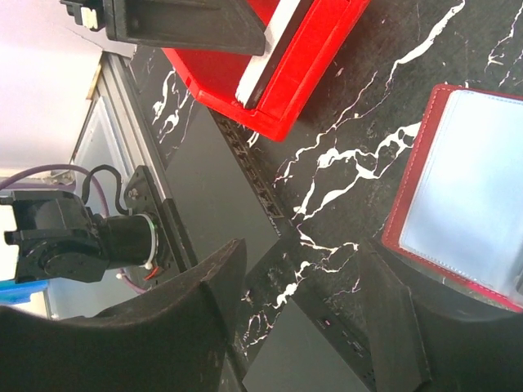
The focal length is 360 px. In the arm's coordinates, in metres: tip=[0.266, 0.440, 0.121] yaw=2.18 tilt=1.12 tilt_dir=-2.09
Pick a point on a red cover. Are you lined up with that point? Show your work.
Red cover: at (441, 91)
Spot straight below the gripper: (399, 238)
Offset right in the image ≈ 0.029 m
Offset up in the image ≈ 0.085 m
Image right, in the arm's axes = (cos(yaw), sin(yaw)) = (cos(2.18), sin(2.18)) = (-0.572, 0.820)
Image up, in the arm's axes = (-sin(yaw), cos(yaw)) = (-0.820, -0.572)
Move = offset right × image right + offset up × image up = 0.029 × (-0.572, 0.820) + 0.085 × (-0.820, -0.572) = (-0.086, -0.025) m
Target = tip + move = (0.266, 0.440) + (-0.086, -0.025) = (0.180, 0.415) m
Distance to move = √((-0.086)² + (-0.025)²) = 0.090 m
Lined up (within 0.02 m)? 0.090 ≥ 0.02, so no
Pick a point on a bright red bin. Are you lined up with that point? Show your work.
Bright red bin: at (210, 69)
Spot straight below the gripper: (399, 238)
Offset right in the image ≈ -0.125 m
Offset up in the image ≈ 0.127 m
Image right, in the arm's axes = (cos(yaw), sin(yaw)) = (cos(2.18), sin(2.18)) = (-0.572, 0.820)
Image up, in the arm's axes = (-sin(yaw), cos(yaw)) = (-0.820, -0.572)
Move = offset right × image right + offset up × image up = -0.125 × (-0.572, 0.820) + 0.127 × (-0.820, -0.572) = (-0.033, -0.175) m
Target = tip + move = (0.266, 0.440) + (-0.033, -0.175) = (0.233, 0.265) m
Distance to move = √((-0.033)² + (-0.175)²) = 0.178 m
Lined up (within 0.02 m)? 0.178 ≥ 0.02, so no
